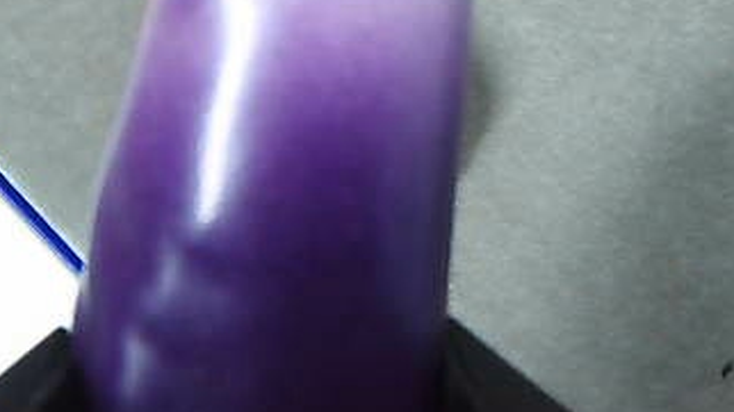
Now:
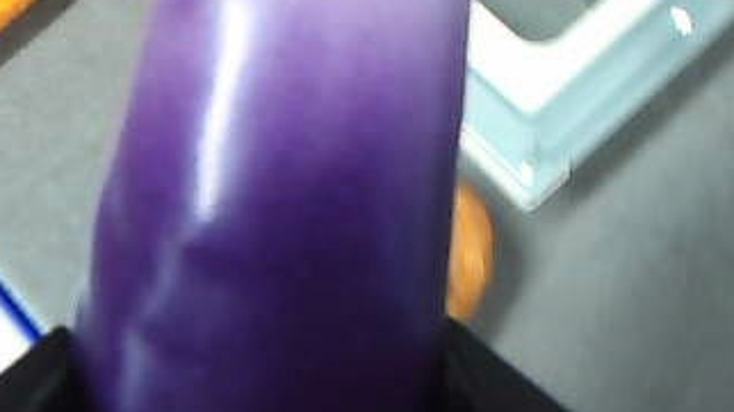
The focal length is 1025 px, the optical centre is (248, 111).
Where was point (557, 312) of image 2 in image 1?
[524, 144]
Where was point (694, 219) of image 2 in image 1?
[663, 46]
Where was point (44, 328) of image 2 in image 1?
[11, 180]
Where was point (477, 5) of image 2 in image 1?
out of view
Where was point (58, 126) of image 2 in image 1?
out of view
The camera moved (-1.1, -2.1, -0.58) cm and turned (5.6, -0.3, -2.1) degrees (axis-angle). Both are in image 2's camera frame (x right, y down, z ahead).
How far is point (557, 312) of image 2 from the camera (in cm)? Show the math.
Match in image 1: (524, 144)
Lens distortion: small
With the camera's turn undone = (524, 144) rotated by (-5.6, 0.3, 2.1) degrees = (529, 255)
Disparity in y = 255 - 312 = -57 px
Pixels from centre = 255 - 111 = 144 px
Depth = (focal length * move down - pixels from centre * move ahead) / disparity = (1025 * (-2.1) - 144 * (-0.58)) / (-57) = (-2152.5 - (-83.52)) / (-57) = -2068.98 / (-57) = 36.3 cm
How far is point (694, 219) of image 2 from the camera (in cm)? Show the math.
Match in image 1: (663, 46)
Lens distortion: small
With the camera's turn undone = (663, 46) rotated by (-5.6, 0.3, 2.1) degrees = (669, 162)
Disparity in y = 162 - 219 = -57 px
Pixels from centre = 162 - 111 = 51 px
Depth = (focal length * move down - pixels from centre * move ahead) / disparity = (1025 * (-2.1) - 51 * (-0.58)) / (-57) = (-2152.5 - (-29.58)) / (-57) = -2122.92 / (-57) = 37.2 cm
